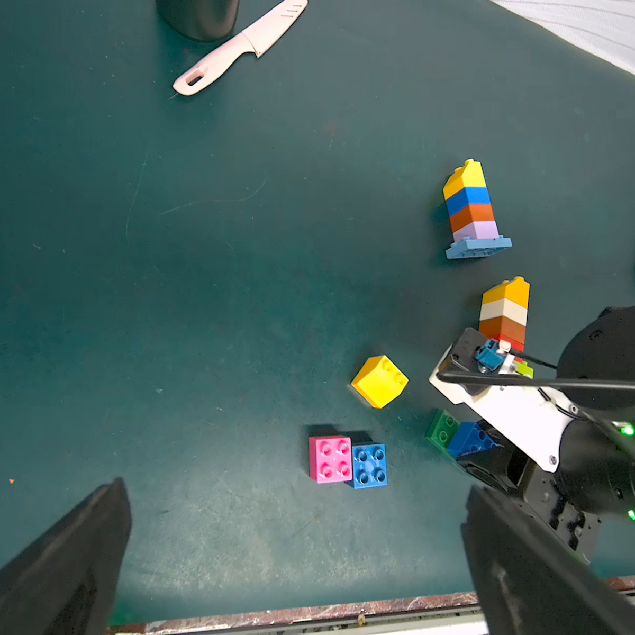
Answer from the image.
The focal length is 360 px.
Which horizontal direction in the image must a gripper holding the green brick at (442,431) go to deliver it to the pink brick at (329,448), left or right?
left
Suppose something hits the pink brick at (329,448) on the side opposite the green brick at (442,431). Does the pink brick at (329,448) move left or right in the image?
right
